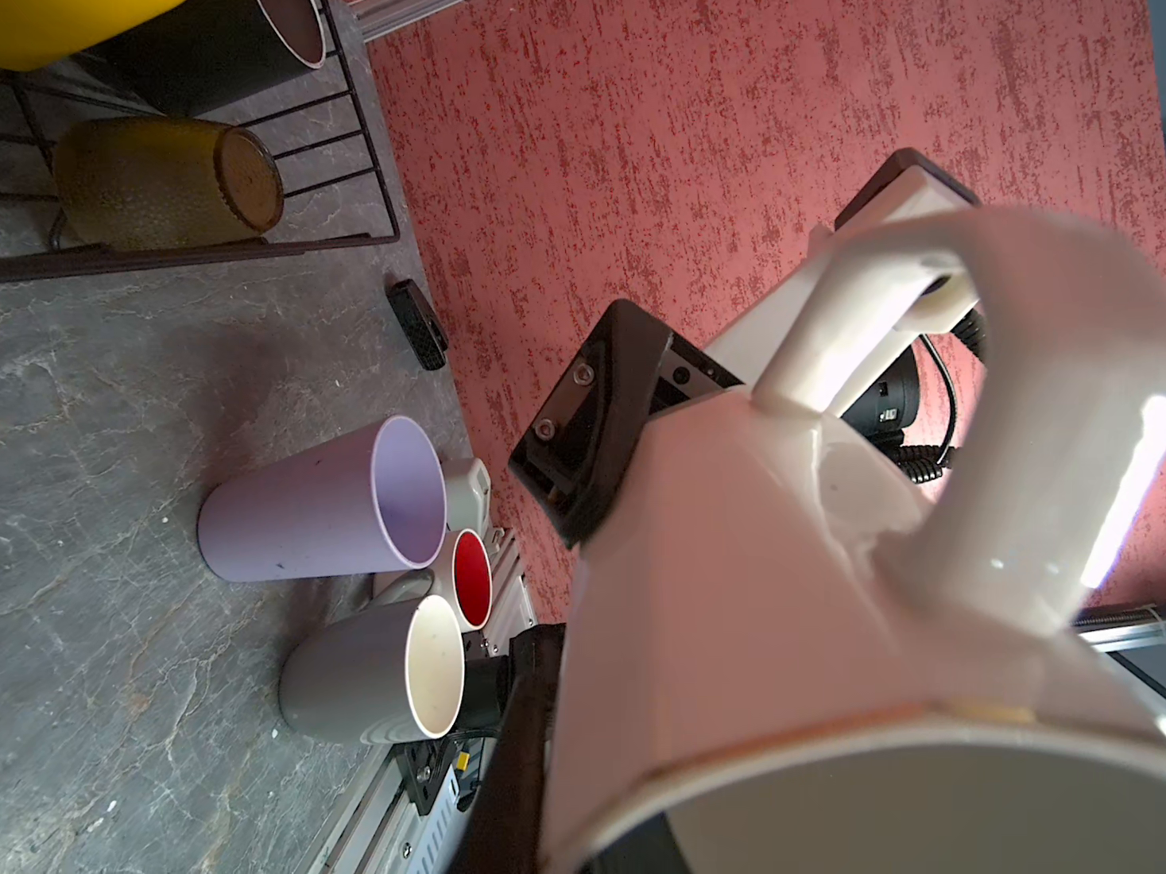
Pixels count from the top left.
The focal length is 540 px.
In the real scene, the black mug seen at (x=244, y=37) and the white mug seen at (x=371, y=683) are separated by 360 millimetres, point to point.
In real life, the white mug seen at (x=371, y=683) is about 120 millimetres long.
